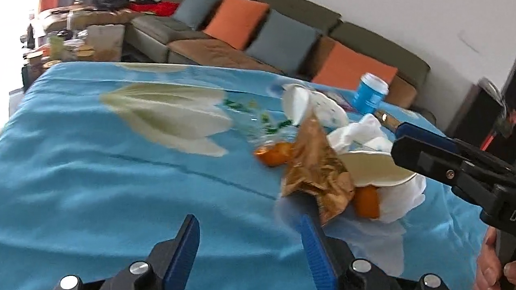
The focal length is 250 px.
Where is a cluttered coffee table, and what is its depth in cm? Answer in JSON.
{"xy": [74, 44], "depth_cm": 77.8}
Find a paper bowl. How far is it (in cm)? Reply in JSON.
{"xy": [374, 169], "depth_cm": 20.7}
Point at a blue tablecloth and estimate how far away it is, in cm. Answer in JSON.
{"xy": [86, 185], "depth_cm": 15.5}
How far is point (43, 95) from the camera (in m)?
0.208
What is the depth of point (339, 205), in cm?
19.3
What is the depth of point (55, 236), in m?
0.117
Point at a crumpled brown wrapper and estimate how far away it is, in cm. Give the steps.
Pixel: (315, 165)
Edge pixels: (281, 188), (337, 155)
Apparent size = √((337 − 281)² + (188 − 155)²) = 65 px
Actual size ≈ 5.7 cm
Distance = focal length × actual size ÷ apparent size = 250 × 5.7 ÷ 65 = 21.9 cm
